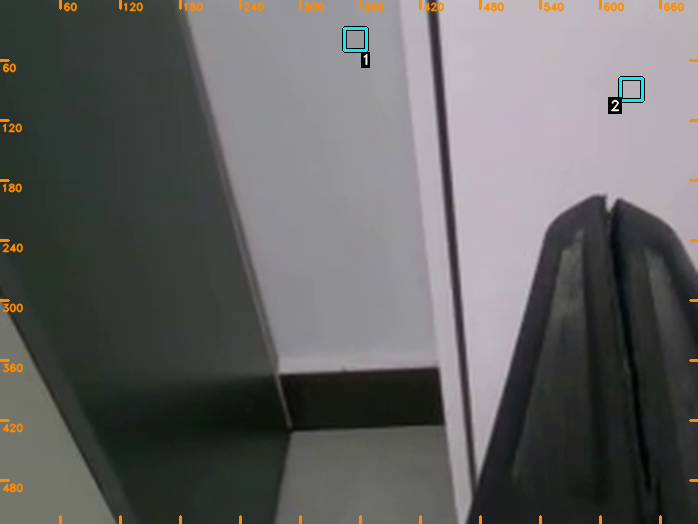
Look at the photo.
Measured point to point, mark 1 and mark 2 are 0.33 m apart.
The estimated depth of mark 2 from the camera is 0.33 m.
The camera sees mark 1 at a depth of 0.62 m.
